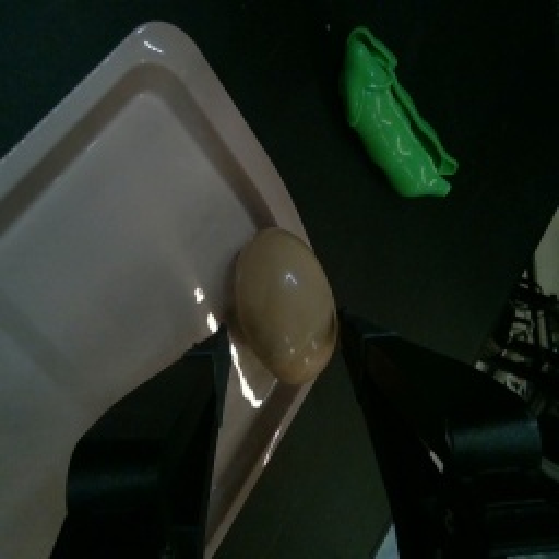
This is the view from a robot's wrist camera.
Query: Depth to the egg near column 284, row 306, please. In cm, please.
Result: 14.7 centimetres
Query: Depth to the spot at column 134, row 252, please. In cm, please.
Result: 14.5 centimetres
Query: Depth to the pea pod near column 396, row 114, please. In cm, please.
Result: 19.1 centimetres
